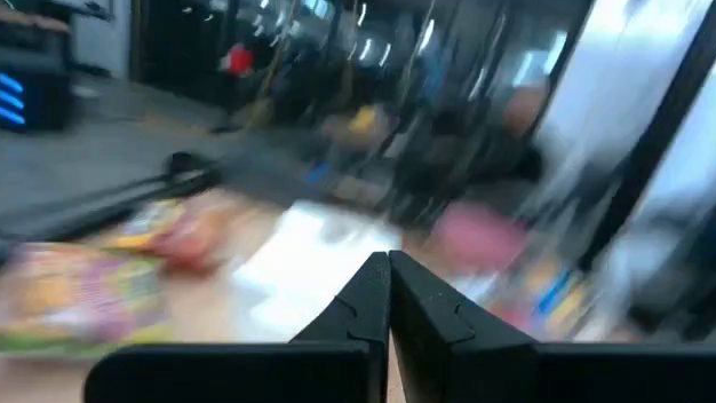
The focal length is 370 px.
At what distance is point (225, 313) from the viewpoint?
366mm

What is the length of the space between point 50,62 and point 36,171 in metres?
1.333

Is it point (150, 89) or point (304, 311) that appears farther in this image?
point (150, 89)

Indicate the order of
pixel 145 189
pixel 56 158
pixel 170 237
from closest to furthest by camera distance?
pixel 170 237 < pixel 145 189 < pixel 56 158

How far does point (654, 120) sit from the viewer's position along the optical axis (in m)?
0.640

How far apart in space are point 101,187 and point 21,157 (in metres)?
0.682

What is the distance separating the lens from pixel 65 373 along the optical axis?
26.0cm

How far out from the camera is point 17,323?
238 mm

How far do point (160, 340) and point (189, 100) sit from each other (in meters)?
5.683

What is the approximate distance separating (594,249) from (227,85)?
5109 millimetres

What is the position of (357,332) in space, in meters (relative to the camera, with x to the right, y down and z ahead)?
(0.000, 0.022, 0.061)

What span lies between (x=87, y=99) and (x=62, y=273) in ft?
17.017

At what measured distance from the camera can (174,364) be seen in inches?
1.36

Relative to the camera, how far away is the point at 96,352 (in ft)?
0.857

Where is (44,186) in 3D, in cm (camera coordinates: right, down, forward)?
(-198.8, -9.8, 231.8)

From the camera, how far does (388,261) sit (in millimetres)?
96

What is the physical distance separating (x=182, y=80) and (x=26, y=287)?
5663mm

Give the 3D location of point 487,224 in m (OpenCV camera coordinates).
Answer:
(0.245, 0.044, 0.696)

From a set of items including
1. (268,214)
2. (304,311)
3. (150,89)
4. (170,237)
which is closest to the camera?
(304,311)

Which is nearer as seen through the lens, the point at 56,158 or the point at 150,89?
the point at 56,158

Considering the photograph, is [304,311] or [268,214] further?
[268,214]

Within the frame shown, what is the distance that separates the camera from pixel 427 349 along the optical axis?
67 millimetres

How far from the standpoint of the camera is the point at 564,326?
51.8cm
